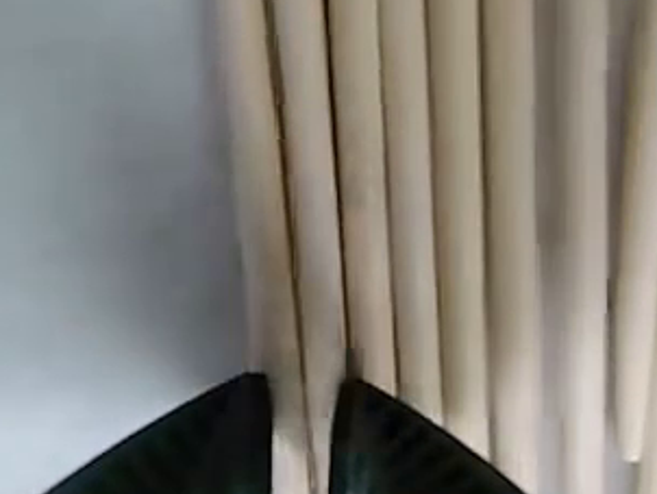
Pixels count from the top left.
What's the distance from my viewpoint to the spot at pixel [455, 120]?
127 millimeters.
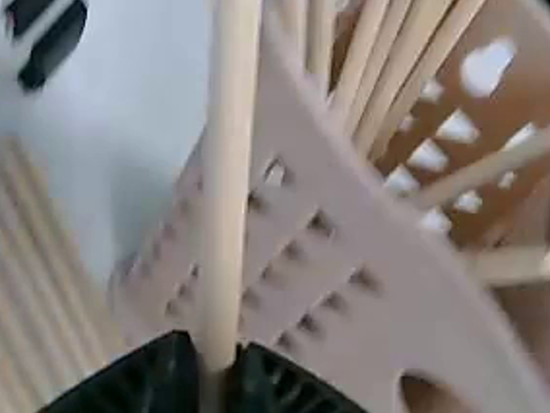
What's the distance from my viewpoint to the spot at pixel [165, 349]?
129 millimeters.
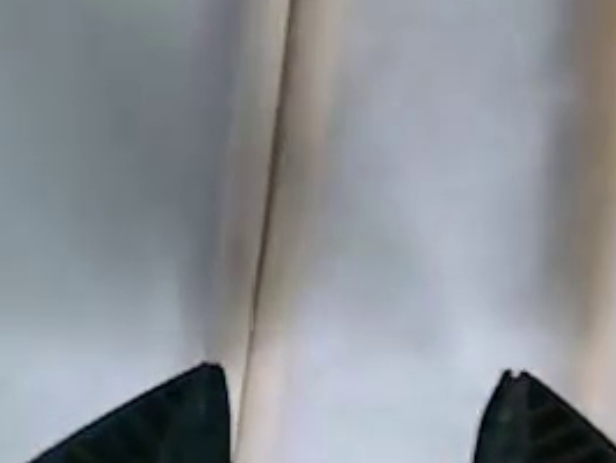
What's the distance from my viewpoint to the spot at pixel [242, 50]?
135 millimeters.
